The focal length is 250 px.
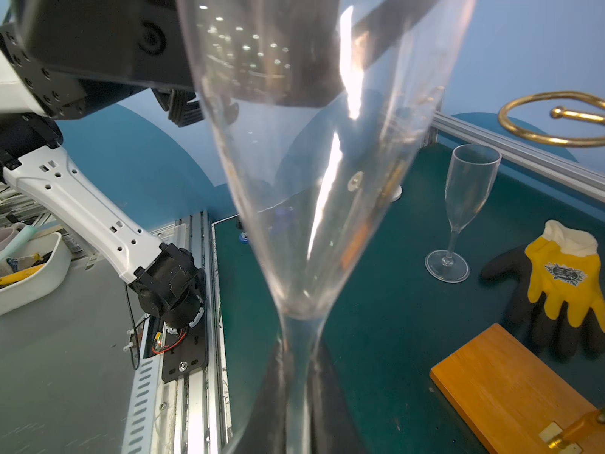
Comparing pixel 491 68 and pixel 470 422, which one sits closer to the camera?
pixel 470 422

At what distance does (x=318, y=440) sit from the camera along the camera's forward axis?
5.9 cm

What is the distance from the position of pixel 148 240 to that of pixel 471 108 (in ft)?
2.615

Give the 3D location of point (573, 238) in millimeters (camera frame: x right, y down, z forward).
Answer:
(456, 18, 452)

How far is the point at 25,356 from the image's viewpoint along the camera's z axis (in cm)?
47.5

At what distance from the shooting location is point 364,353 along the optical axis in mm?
394

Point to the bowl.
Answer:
(318, 176)

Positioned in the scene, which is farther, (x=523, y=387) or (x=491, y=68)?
(x=491, y=68)

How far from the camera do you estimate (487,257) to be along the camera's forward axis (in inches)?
18.71

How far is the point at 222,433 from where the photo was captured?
0.355 m

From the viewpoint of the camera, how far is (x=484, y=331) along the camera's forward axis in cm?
37.0

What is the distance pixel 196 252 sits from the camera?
60.1 centimetres

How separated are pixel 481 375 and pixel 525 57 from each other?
0.575 metres

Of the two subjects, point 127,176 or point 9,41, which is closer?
point 9,41

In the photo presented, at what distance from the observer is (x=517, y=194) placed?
0.570 metres

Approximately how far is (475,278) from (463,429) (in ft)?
0.714

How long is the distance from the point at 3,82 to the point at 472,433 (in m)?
0.608

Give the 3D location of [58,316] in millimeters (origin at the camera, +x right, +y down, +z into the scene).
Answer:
(-517, 175, 528)
